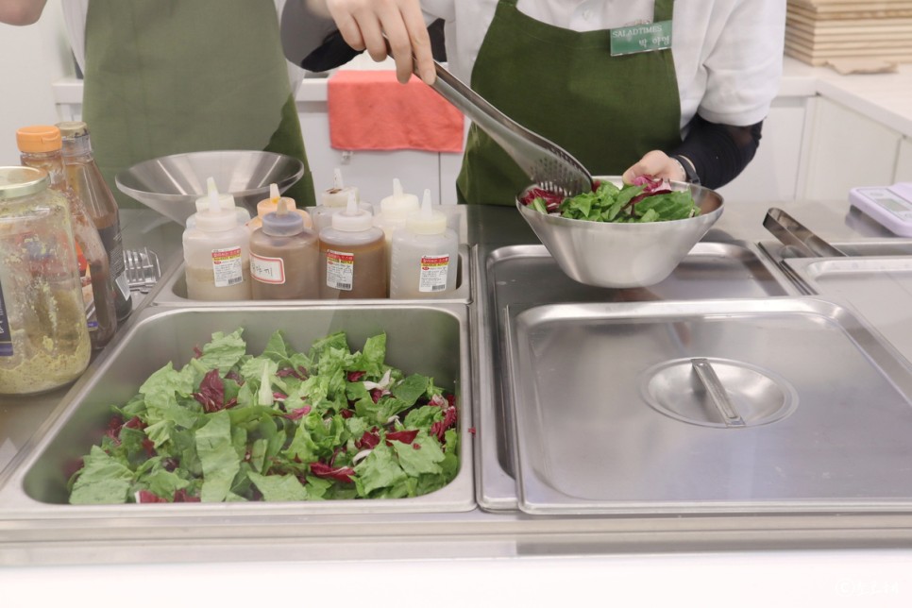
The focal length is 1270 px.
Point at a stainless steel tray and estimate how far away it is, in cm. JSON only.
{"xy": [554, 286], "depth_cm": 128.7}
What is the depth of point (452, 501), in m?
0.940
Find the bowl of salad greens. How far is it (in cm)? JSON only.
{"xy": [622, 228], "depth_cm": 115.5}
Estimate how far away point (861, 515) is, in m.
0.934
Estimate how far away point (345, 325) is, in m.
1.208
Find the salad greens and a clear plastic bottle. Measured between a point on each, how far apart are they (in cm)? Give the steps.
Salad greens: pixel (276, 428), depth ≈ 104.1 cm
Clear plastic bottle: pixel (84, 230), depth ≈ 112.6 cm
Difference in the image plane ≈ 24.7 cm
Depth difference = 112.6 - 104.1 = 8.5 cm
Total distance = √(difference in the image plane² + depth difference²) = √(24.7² + 8.5²) = 26.1 cm
